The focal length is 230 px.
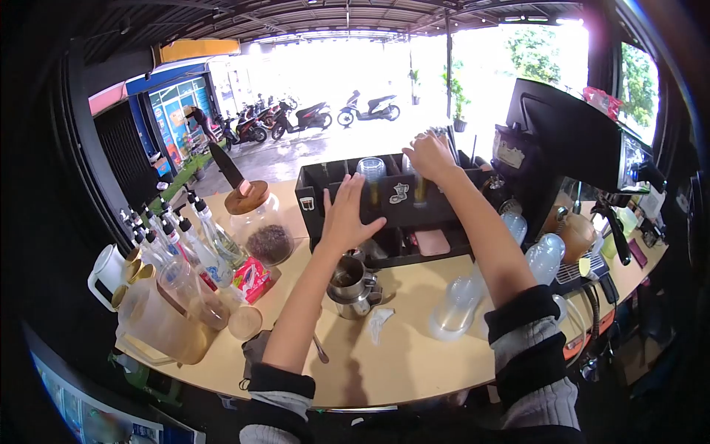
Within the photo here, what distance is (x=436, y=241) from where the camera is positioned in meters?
0.56

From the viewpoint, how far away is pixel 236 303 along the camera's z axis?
1.728 ft

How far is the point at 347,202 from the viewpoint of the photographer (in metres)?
0.39

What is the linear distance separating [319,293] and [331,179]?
0.30 meters

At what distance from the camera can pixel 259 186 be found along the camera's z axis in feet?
1.73

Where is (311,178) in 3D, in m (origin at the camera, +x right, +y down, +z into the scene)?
(-0.115, -0.121, 0.525)

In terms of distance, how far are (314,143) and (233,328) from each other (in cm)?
500.0

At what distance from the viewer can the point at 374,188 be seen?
488mm

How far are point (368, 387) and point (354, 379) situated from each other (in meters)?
0.03

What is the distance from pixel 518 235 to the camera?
1.170ft

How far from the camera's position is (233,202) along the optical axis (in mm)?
480

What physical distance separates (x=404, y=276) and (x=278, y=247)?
34.1 cm

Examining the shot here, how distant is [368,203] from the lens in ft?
1.62

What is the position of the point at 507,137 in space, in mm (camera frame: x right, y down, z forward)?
(290, -180, 350)

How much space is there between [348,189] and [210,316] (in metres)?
0.48

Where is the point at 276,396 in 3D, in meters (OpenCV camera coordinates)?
(-0.103, 0.206, 0.211)

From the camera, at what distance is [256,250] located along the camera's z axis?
0.57 meters

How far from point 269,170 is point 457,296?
14.365ft
